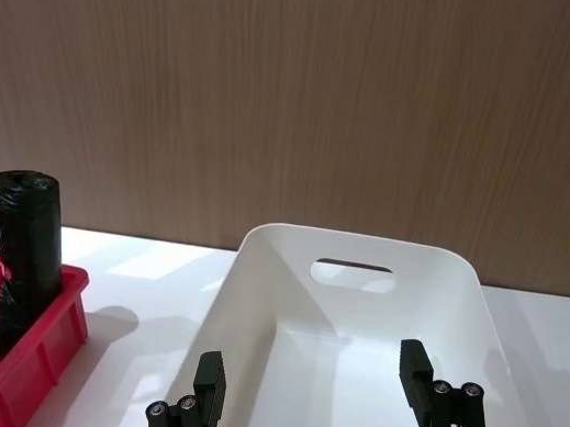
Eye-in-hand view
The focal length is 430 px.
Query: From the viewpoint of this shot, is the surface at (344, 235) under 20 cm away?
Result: No.
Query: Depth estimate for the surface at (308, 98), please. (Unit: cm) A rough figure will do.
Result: 44
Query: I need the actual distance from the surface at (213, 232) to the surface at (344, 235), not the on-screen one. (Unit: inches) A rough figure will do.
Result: 9
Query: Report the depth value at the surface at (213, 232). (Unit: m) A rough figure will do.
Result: 0.54
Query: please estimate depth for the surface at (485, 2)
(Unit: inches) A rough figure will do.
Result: 15
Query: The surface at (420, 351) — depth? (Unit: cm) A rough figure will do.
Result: 15
